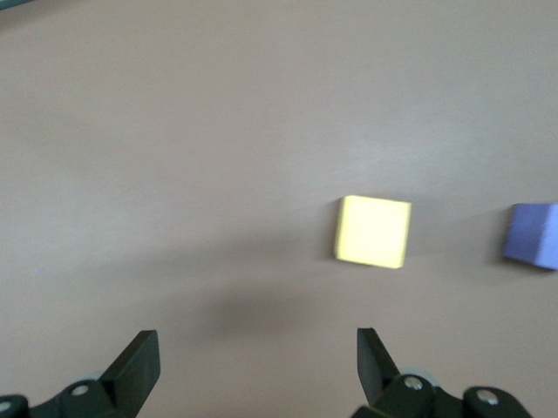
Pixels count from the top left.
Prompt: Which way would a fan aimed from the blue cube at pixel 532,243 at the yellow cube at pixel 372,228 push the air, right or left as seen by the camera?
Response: left

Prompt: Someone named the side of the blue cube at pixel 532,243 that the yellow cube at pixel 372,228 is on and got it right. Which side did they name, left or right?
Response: left

